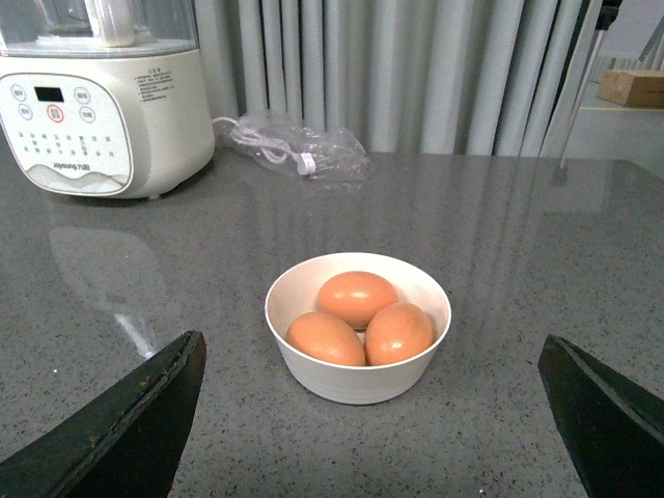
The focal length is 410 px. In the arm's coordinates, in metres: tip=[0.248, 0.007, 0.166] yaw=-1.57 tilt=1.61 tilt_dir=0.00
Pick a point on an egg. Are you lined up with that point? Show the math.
Egg: at (399, 332)
Where the gripper would land, going straight down: below the picture
Offset right in the picture ≈ 0.030 m
Offset up in the picture ≈ 0.118 m
Picture right, in the arm's axes = (cos(yaw), sin(yaw)) = (cos(-1.57), sin(-1.57)) = (0.001, -1.000)
Picture up, in the arm's axes = (-sin(yaw), cos(yaw)) = (1.000, 0.001)
Move = offset right × picture right + offset up × picture up = 0.030 × (0.001, -1.000) + 0.118 × (1.000, 0.001) = (0.118, -0.030) m
Target = tip + move = (0.248, 0.007) + (0.118, -0.030) = (0.366, -0.023) m
Length of the move = √(0.118² + (-0.030)²) = 0.122 m
Lined up (within 0.02 m)? 0.122 ≥ 0.02, so no
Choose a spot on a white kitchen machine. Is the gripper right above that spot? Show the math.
White kitchen machine: at (105, 113)
Where the gripper would land, going straight down: below the picture
Offset right in the picture ≈ -0.245 m
Offset up in the picture ≈ 0.367 m
Picture right, in the arm's axes = (cos(yaw), sin(yaw)) = (cos(-1.57), sin(-1.57)) = (0.001, -1.000)
Picture up, in the arm's axes = (-sin(yaw), cos(yaw)) = (1.000, 0.001)
Move = offset right × picture right + offset up × picture up = -0.245 × (0.001, -1.000) + 0.367 × (1.000, 0.001) = (0.367, 0.245) m
Target = tip + move = (0.248, 0.007) + (0.367, 0.245) = (0.615, 0.252) m
Length of the move = √(0.367² + 0.245²) = 0.441 m
Lined up (within 0.02 m)? 0.441 ≥ 0.02, so no
